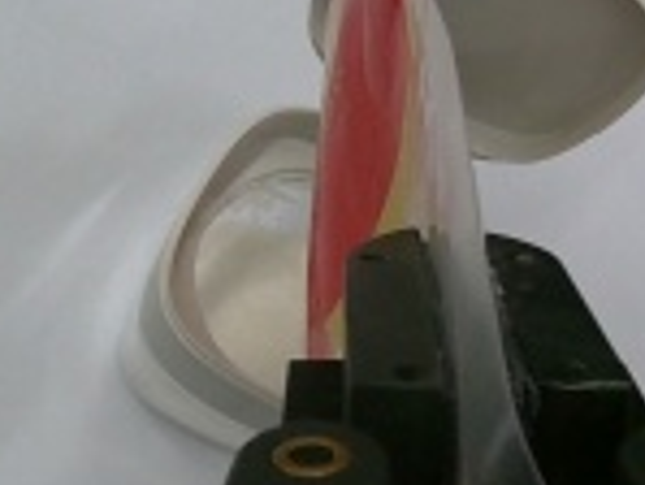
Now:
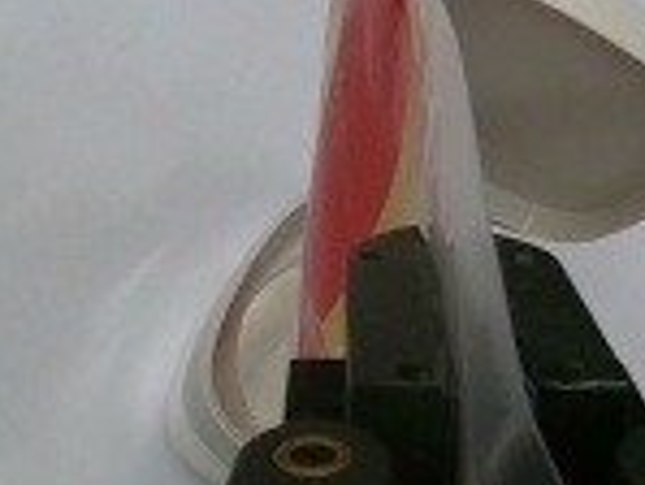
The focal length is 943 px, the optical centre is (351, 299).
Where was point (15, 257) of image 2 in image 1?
out of view
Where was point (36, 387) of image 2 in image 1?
out of view
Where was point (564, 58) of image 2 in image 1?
out of view
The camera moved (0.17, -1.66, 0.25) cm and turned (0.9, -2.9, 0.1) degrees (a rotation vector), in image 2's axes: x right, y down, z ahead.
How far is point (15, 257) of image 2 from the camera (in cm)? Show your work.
Match in image 1: out of view, so can't triangulate
Estimated depth ≈ 30.9 cm
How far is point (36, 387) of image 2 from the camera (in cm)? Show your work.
Match in image 1: out of view, so can't triangulate
Estimated depth ≈ 30.2 cm
